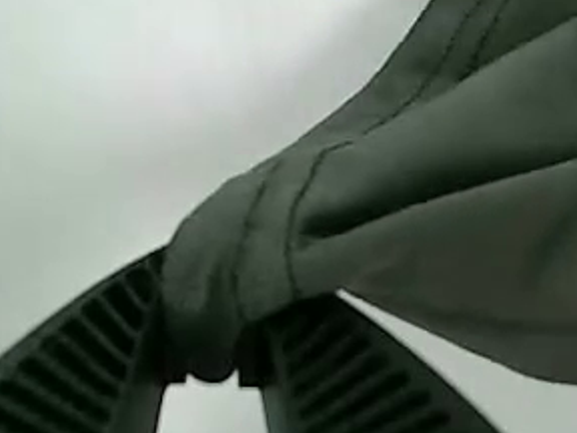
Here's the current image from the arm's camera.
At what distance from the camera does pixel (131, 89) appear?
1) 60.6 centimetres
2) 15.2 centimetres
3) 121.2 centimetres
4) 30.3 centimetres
4)
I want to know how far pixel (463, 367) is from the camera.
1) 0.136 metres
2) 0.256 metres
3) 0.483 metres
2)
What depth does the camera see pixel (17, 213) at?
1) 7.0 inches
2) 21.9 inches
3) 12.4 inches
3)
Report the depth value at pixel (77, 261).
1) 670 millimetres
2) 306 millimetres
2)
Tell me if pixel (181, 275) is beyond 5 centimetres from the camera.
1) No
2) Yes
2)
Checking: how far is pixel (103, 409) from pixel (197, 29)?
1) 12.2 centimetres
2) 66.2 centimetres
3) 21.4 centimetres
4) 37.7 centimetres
3)
